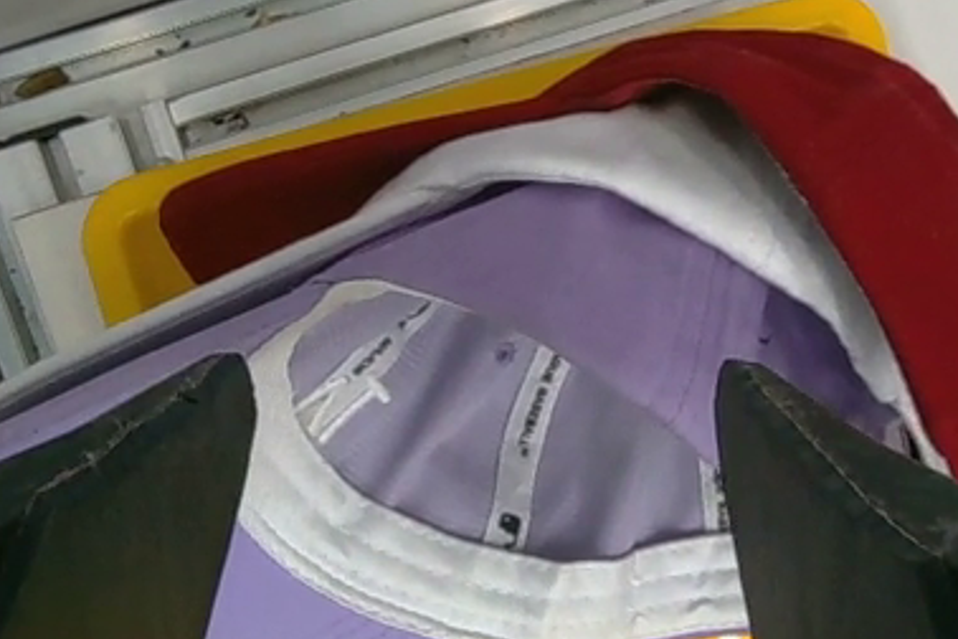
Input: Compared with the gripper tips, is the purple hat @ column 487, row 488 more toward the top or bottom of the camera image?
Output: Bottom.
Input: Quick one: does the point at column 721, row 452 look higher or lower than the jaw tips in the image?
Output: Lower.
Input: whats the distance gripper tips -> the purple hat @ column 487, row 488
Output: 0.162 m.
